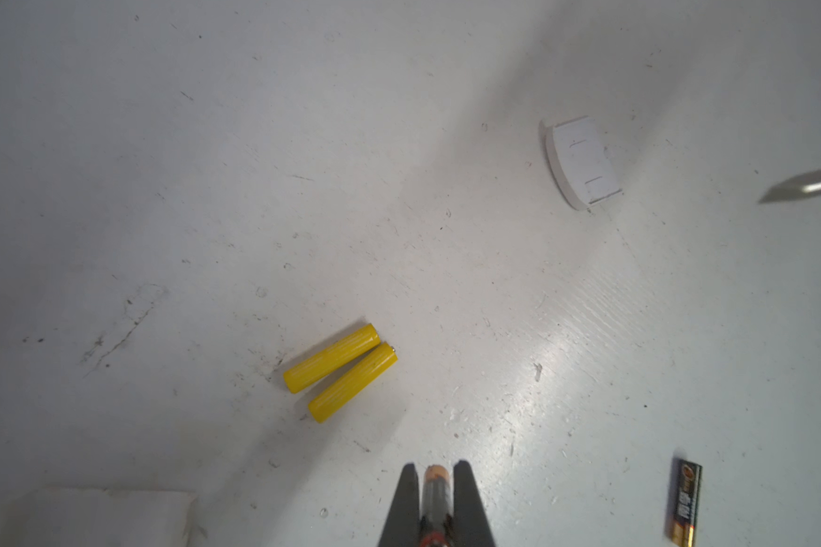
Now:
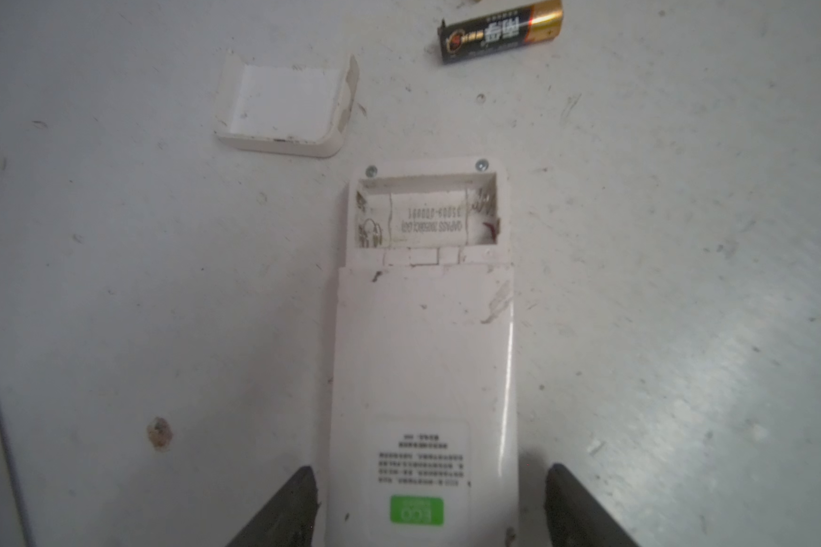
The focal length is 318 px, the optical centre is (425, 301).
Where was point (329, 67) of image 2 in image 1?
[165, 484]
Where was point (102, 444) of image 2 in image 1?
out of view
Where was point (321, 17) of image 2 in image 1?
[152, 421]
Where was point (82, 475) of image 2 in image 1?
out of view
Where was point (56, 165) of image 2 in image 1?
out of view
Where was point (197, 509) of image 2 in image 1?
out of view
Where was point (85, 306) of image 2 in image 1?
out of view
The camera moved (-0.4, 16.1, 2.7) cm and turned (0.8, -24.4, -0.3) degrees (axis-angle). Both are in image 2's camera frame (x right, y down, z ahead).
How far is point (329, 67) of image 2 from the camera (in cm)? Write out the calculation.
Match in image 1: (165, 484)
Lens distortion: small, but non-square pixels can throw off triangulation
Estimated depth ≈ 13.1 cm
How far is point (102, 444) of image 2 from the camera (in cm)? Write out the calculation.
Match in image 1: out of view, so can't triangulate
Estimated depth ≈ 12.9 cm
